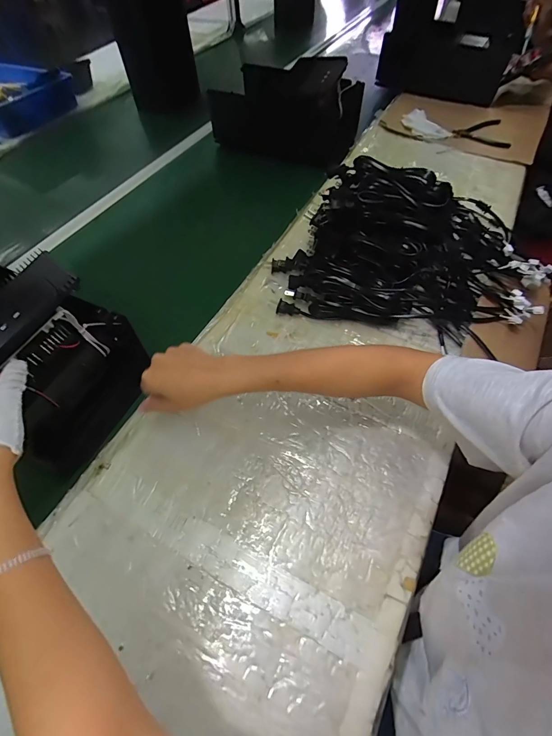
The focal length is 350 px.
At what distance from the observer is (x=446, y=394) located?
359 millimetres

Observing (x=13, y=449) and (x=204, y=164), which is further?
(x=204, y=164)

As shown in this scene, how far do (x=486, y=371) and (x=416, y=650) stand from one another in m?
0.359

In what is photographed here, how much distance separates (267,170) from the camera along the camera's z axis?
95.6 cm

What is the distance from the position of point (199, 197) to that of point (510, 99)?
0.993m

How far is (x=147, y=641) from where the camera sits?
36.8cm

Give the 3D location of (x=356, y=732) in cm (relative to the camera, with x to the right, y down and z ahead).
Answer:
(7.6, 34.4, 32.8)

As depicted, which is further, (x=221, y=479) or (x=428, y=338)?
(x=428, y=338)

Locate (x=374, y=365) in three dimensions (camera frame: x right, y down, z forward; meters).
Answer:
(0.115, -0.002, 0.406)

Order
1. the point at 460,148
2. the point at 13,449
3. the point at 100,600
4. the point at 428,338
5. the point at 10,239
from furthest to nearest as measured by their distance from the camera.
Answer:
the point at 460,148 → the point at 10,239 → the point at 428,338 → the point at 100,600 → the point at 13,449

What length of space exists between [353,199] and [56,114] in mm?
1016

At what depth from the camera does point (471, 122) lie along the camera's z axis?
95.9 centimetres

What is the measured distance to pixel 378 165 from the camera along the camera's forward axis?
58.0 cm

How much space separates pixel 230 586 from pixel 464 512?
78.9 cm

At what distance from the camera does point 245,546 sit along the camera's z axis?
0.414 meters

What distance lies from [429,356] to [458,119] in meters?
0.930

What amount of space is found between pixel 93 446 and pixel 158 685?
312 millimetres

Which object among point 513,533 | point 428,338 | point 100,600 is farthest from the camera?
point 428,338

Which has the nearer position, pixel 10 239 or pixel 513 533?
pixel 513 533

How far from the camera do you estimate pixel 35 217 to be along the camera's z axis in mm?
842

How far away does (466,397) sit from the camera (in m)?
0.338

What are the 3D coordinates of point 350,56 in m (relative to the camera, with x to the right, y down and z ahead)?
(0.291, -1.223, 1.363)

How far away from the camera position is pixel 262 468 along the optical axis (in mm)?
464
